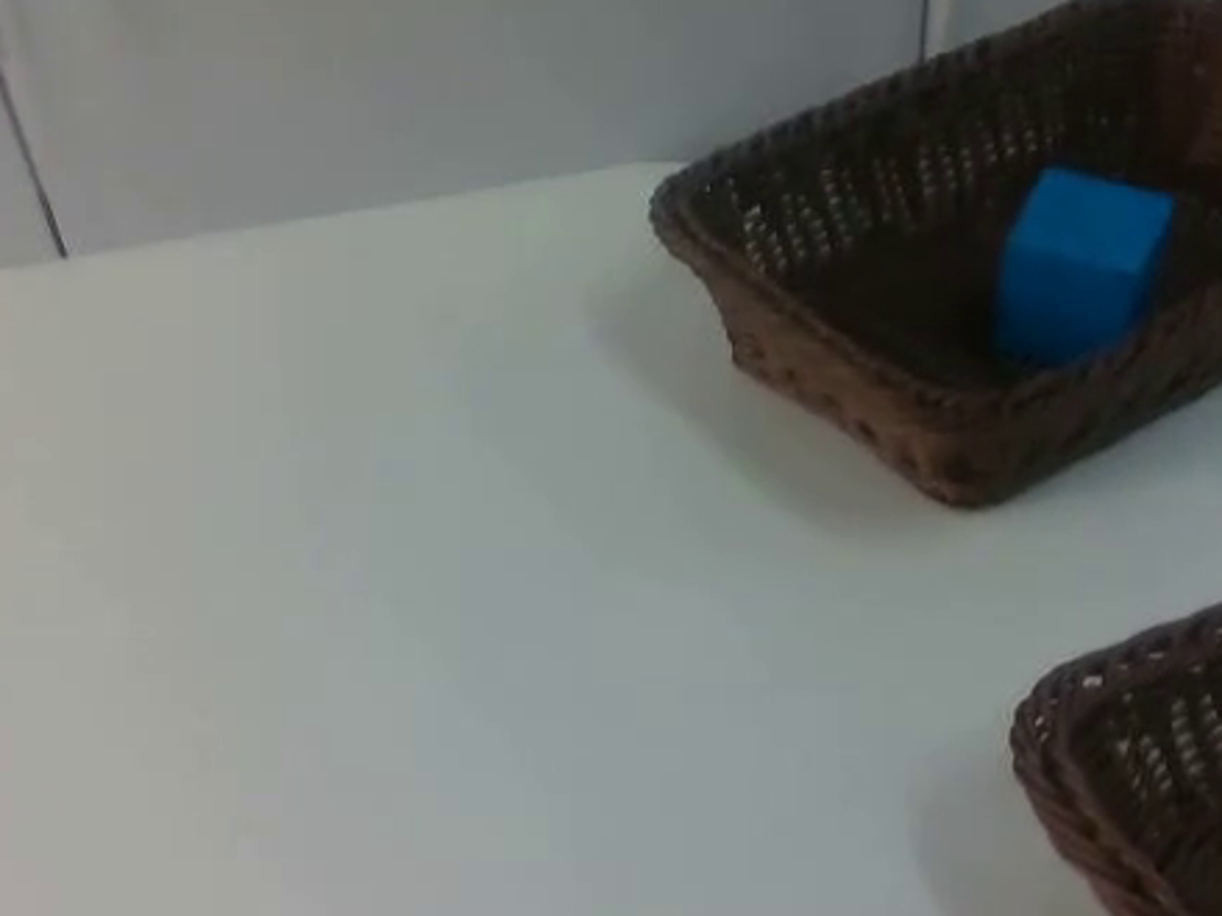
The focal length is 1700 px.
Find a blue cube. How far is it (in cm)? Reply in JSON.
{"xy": [1086, 265], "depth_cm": 60.7}
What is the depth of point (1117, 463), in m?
0.63
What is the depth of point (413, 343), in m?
0.70
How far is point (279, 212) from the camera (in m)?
0.76
